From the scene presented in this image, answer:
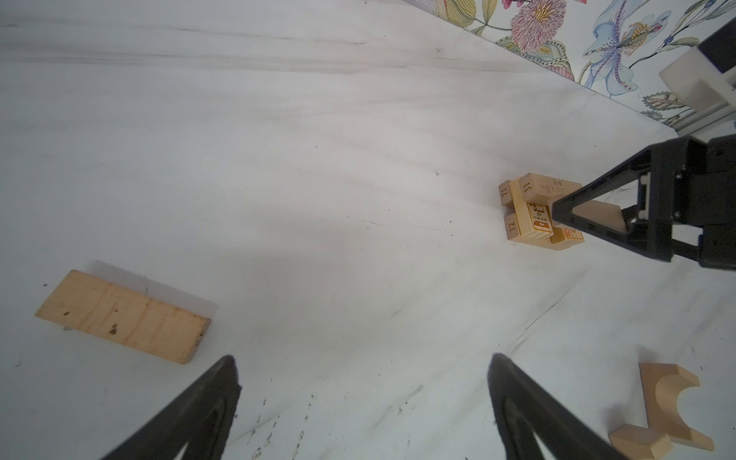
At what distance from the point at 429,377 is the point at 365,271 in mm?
90

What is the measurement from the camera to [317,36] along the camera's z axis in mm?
297

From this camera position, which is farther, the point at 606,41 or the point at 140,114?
the point at 606,41

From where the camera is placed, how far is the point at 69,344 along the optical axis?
142 millimetres

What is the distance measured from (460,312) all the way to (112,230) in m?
0.264

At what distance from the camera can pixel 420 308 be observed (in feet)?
0.711

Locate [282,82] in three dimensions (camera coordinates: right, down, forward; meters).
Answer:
(-0.081, -0.131, 0.257)

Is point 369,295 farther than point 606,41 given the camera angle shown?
No

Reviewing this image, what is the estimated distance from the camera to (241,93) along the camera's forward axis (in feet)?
0.775

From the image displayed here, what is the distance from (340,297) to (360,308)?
1.8 centimetres

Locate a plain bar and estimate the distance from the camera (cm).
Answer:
(122, 316), 14.3 cm

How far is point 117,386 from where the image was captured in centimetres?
14.2

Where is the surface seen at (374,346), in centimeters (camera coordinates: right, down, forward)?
(0.7, 8.6, 19.4)

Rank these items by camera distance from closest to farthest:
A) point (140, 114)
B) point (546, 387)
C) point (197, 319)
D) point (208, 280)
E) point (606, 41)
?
1. point (197, 319)
2. point (208, 280)
3. point (140, 114)
4. point (546, 387)
5. point (606, 41)

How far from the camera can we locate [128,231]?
170 millimetres

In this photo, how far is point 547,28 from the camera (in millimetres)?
461

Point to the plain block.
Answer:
(597, 213)

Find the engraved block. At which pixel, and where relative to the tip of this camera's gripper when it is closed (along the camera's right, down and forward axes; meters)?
[546,188], offset (0.184, -0.084, 0.167)

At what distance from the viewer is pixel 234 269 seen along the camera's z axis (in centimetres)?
18.2

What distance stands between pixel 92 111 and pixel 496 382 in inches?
11.59
